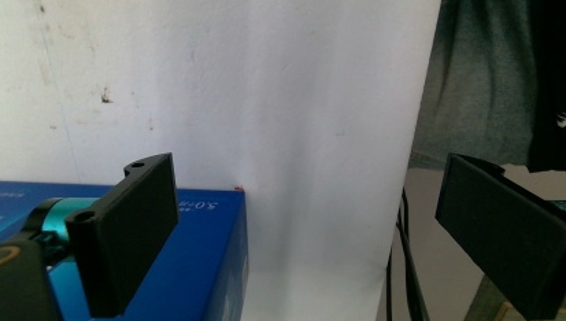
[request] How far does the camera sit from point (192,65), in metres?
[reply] 0.24 metres
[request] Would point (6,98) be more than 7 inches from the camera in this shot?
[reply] Yep
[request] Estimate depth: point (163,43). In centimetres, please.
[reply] 23 centimetres
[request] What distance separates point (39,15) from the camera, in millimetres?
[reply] 225 millimetres
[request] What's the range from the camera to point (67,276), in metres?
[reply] 0.17 metres
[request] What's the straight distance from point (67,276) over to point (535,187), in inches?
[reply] 47 inches
